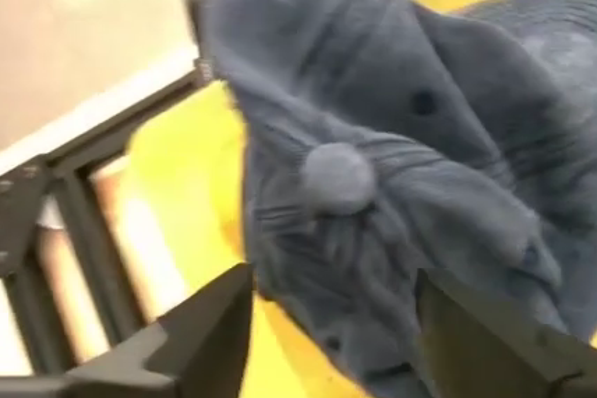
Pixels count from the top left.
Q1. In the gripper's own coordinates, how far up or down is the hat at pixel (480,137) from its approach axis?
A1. up: 2.8 cm

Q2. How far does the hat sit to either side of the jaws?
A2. right: 4.7 cm

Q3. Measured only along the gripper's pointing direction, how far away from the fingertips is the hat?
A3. 4.8 cm

